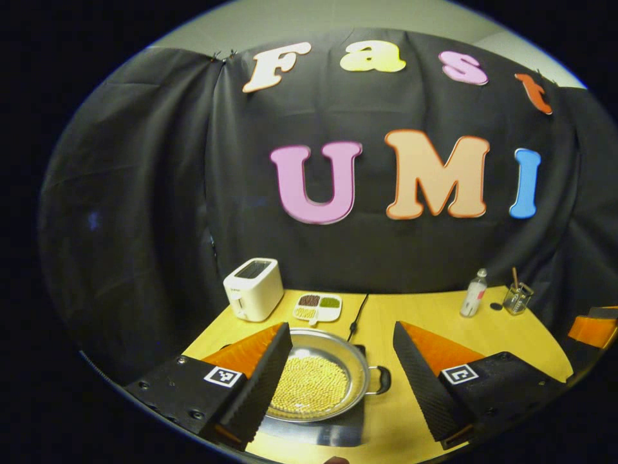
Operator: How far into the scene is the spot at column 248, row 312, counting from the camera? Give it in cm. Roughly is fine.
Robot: 58 centimeters
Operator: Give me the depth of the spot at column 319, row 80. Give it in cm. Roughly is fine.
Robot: 51 centimeters
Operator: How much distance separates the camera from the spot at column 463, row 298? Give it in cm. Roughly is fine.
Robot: 54 centimeters
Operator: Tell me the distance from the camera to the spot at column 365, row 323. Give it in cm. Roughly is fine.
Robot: 54 centimeters
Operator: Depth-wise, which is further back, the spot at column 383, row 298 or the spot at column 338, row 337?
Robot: the spot at column 383, row 298
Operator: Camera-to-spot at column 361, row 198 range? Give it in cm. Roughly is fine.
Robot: 60 centimeters
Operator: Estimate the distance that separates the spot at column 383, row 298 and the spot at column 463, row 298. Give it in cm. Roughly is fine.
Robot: 30 centimeters
